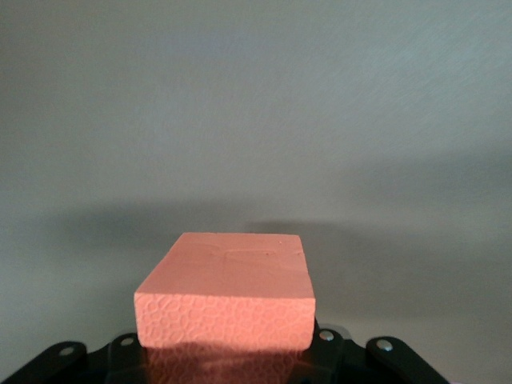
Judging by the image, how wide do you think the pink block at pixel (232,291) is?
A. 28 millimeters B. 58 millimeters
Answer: B
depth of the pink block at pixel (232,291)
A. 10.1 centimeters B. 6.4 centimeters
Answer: A
